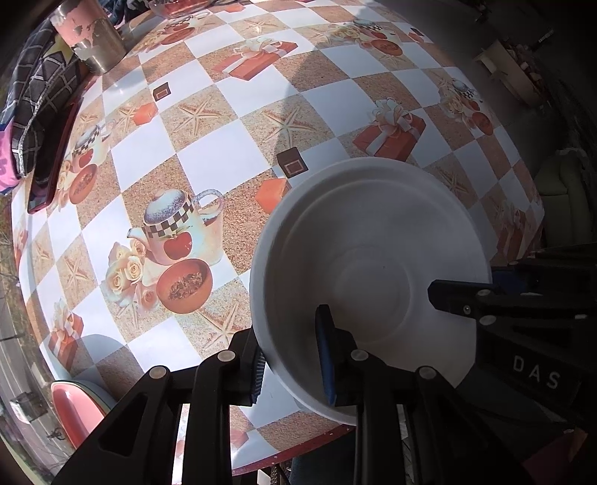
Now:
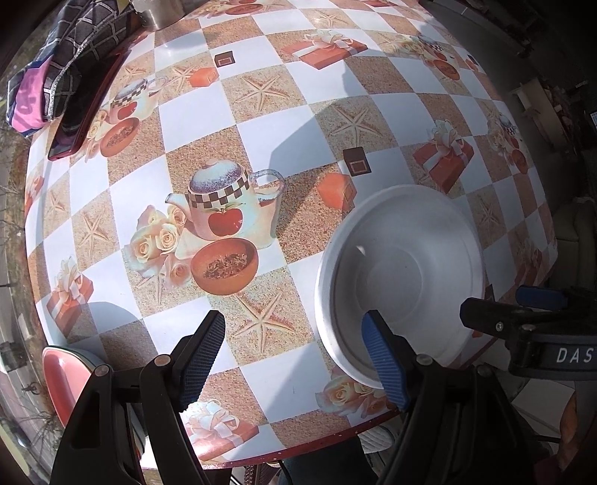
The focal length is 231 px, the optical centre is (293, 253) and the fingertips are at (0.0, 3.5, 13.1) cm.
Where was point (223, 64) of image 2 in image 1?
[160, 97]
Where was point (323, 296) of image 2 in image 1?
[255, 301]
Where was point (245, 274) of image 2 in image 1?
[202, 291]
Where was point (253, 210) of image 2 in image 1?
[200, 231]
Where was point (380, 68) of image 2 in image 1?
[311, 63]
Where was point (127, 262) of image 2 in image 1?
[106, 295]
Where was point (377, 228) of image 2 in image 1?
[316, 223]
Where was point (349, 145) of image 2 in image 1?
[282, 148]
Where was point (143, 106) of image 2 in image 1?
[98, 151]
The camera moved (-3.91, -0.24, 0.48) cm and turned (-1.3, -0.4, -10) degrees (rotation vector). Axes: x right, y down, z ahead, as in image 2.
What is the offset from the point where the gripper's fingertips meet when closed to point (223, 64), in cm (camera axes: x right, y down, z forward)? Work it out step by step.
Match in image 1: (160, 97)
Lens distortion: too large to triangulate
Estimated depth ≈ 16.9 cm
Right of the camera ≈ -7.2 cm
Down from the camera ≈ -19.5 cm
Offset = (right, down, depth) − fingertips = (-7.2, -19.5, 16.9) − (0.0, 3.5, 13.1) = (-7.2, -23.0, 3.8) cm
If I closed now, would that point be between the fingertips? no
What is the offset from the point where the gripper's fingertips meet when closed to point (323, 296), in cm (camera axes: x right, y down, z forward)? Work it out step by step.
Match in image 1: (255, 301)
Lens distortion: small
With the camera's turn undone = (255, 301) rotated by (1.3, 0.4, 10) degrees = (250, 288)
Parallax in x = 250 − 323 = -73 px
Pixels from centre = 250 − 293 = -43 px
Depth = (focal length × move right − pixels from centre × move ahead) / parallax = (231 × (-3.91) − (-43) × 0.48) / (-73) = (-903.21 − (-20.64)) / (-73) = -882.57 / (-73) = 12.1 cm
Right of the camera = (x − centre x) × depth / focal length = (323 − 293) × 12.1 / 231 = 1.6 cm
Down from the camera = (y − centre y) × depth / focal length = (296 − 253) × 12.1 / 231 = 2.3 cm
Offset = (right, down, depth) − fingertips = (1.6, 2.3, 12.1) − (0.0, 3.5, 13.1) = (1.6, -1.2, -1.0) cm
If I closed now, would that point be between the fingertips? maybe
